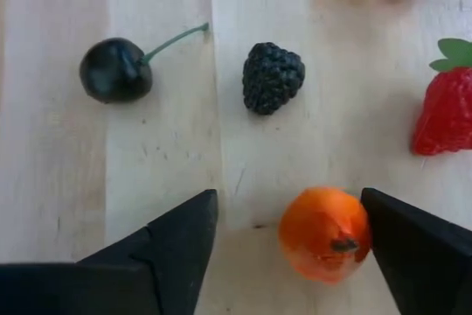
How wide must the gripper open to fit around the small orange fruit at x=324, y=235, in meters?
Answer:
approx. 0.030 meters
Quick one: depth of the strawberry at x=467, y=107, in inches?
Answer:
approx. 3.7 inches
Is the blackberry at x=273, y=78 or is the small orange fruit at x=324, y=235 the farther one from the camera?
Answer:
the blackberry
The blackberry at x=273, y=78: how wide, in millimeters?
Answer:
approx. 22 millimeters
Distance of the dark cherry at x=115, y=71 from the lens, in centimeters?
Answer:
approx. 9.8 centimeters
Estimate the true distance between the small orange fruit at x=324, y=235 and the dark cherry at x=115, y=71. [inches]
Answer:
approx. 3.5 inches
